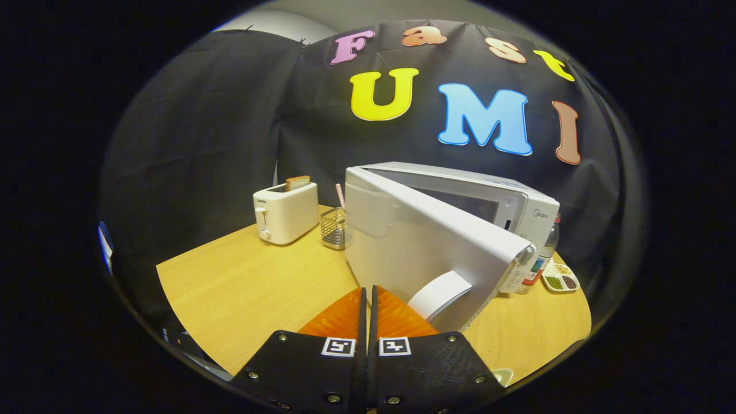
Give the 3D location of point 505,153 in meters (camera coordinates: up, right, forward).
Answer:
(0.239, 0.454, 0.496)

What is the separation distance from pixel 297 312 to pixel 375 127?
75.0 centimetres

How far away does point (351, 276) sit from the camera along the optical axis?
39.1 cm

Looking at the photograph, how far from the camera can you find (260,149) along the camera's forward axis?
0.803 metres

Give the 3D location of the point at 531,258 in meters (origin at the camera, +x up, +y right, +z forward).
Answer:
(-0.091, 0.287, 0.241)

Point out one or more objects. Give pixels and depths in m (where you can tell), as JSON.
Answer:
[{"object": "tabletop", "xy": [247, 287], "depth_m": 0.322}, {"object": "microwave", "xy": [454, 230]}, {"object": "toaster", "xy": [286, 215], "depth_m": 0.475}]

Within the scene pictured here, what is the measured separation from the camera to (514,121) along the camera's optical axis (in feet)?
1.416

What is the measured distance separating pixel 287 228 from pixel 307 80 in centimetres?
93.0

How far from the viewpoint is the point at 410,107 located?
60.3 centimetres

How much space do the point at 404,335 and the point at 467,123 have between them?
2.306 feet

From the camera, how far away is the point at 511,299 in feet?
0.930

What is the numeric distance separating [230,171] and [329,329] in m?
0.941

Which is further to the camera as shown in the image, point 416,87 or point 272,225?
point 416,87

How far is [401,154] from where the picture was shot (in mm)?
686

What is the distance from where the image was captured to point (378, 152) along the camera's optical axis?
721mm

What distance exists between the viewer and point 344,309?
106 mm

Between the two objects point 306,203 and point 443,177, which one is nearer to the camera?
point 443,177

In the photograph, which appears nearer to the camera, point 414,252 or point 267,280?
point 414,252
